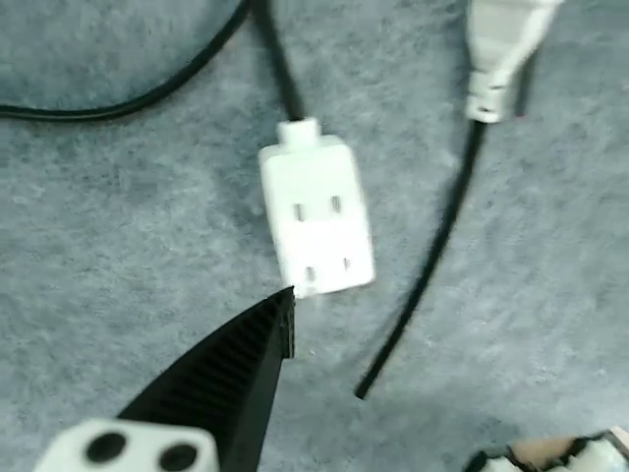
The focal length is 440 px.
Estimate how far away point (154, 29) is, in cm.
12.6
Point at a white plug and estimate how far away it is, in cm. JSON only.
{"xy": [311, 182], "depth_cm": 13.4}
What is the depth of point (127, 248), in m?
0.161
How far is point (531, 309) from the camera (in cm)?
19.1
